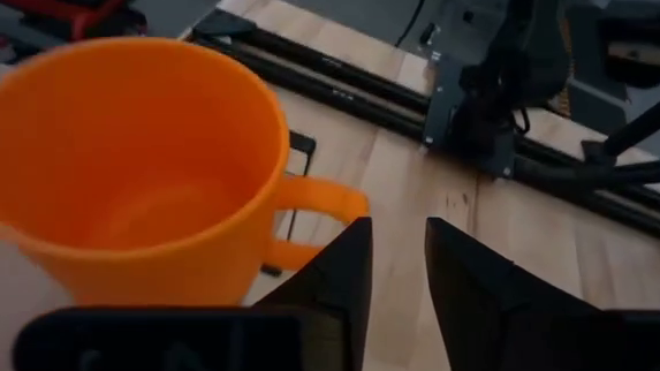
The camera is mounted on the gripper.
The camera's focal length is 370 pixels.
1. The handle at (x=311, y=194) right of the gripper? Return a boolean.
false
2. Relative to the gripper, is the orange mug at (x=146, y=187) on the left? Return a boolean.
true
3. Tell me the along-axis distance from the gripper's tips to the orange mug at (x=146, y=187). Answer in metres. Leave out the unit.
0.056
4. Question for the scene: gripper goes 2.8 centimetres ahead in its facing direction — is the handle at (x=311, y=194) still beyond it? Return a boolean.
true
